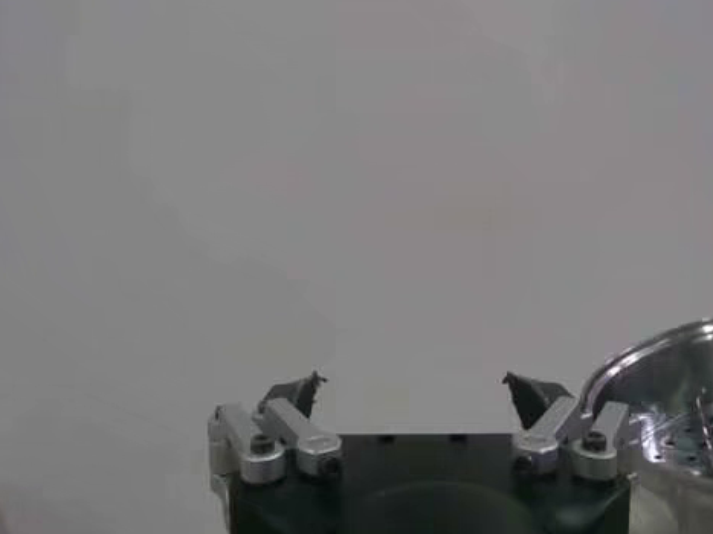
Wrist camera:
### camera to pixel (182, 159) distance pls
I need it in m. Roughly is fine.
Approximately 0.55 m

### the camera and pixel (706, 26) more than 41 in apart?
No

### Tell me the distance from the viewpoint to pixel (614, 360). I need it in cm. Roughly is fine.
Approximately 39 cm

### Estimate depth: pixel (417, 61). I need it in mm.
Approximately 547 mm

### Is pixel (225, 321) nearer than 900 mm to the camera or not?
Yes

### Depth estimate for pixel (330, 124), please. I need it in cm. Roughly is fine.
Approximately 55 cm

